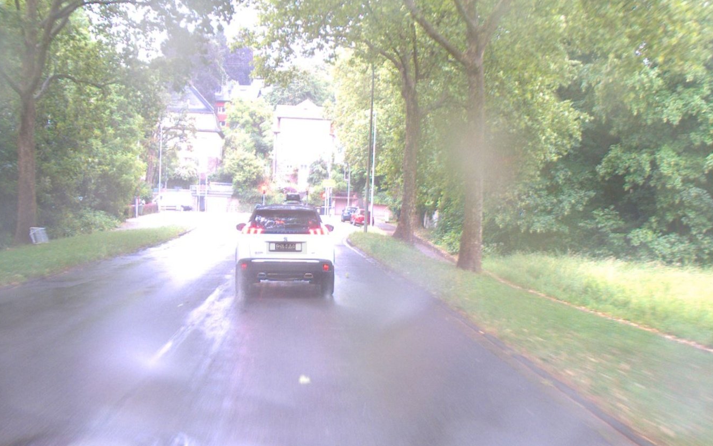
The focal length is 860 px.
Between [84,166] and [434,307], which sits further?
[84,166]

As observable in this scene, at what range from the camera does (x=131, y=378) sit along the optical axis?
763 cm

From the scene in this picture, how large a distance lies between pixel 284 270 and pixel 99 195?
40.2 meters

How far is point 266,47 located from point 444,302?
26172 millimetres

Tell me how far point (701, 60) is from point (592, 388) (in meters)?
15.3

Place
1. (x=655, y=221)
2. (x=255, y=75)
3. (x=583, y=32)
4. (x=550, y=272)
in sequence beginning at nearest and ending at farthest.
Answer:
(x=583, y=32), (x=550, y=272), (x=255, y=75), (x=655, y=221)

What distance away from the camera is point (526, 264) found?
42.9m

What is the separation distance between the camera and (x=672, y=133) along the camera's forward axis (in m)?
46.8

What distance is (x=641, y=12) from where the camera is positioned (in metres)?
21.8

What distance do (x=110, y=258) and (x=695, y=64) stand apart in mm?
15727

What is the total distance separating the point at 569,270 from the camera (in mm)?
35409

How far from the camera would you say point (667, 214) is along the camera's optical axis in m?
43.0

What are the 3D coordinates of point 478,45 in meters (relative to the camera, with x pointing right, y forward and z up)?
(3.18, 22.65, 4.43)

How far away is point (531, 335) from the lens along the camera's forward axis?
9.97 metres

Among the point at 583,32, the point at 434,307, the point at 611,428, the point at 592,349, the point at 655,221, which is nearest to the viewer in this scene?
the point at 611,428

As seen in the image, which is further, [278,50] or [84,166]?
[84,166]

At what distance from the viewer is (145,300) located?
1398 cm

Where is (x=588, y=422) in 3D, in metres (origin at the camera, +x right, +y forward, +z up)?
(1.75, 6.59, -1.43)

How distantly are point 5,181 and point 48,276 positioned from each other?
21789 mm

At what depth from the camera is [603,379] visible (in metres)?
7.47

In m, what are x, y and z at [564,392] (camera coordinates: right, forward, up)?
(1.80, 7.55, -1.40)

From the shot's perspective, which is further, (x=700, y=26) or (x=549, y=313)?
(x=700, y=26)

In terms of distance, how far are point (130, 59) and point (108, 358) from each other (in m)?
29.1
